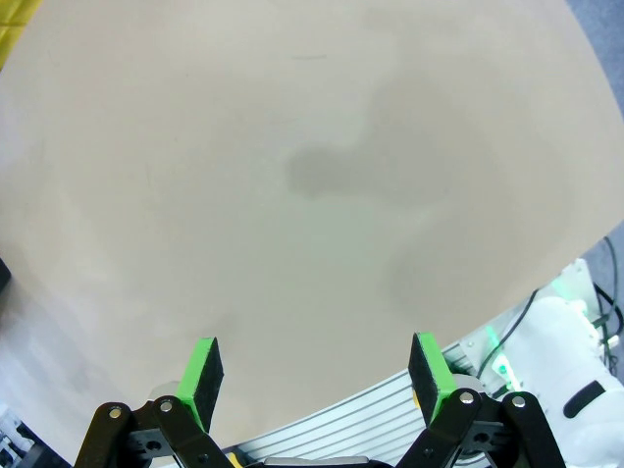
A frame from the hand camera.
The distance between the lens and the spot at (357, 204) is 31.0 cm.
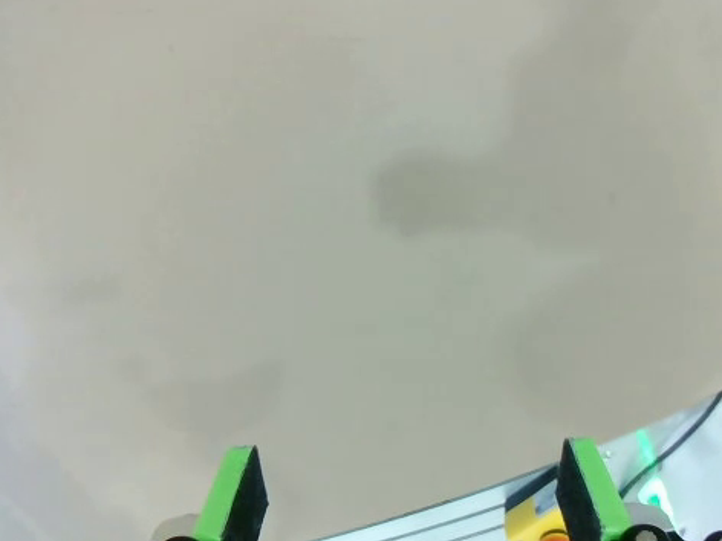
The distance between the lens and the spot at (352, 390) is 33.9 cm.
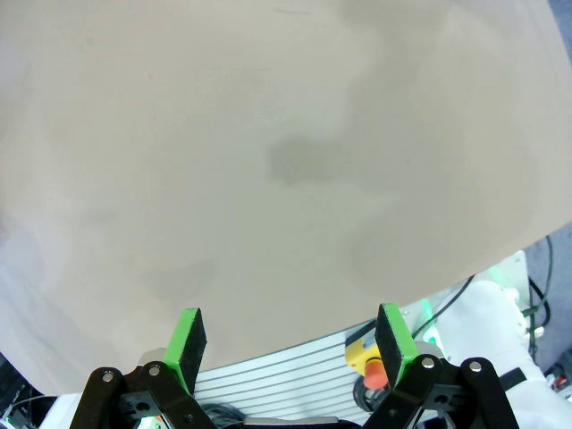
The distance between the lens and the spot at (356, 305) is 34.5 cm.
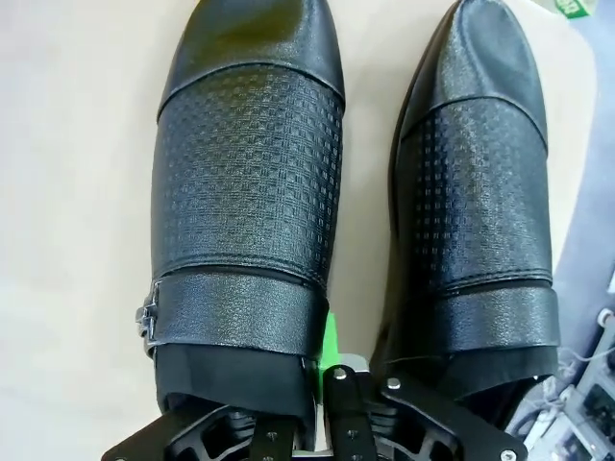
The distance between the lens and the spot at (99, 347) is 20.1 cm.
